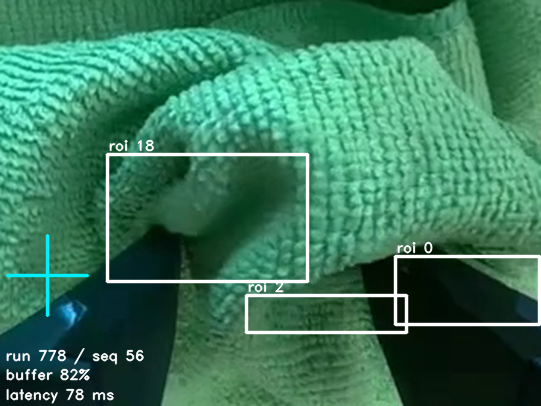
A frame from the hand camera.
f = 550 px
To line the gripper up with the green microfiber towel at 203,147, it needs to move 15 millimetres to the left.
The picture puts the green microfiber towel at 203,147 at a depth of 80 millimetres.
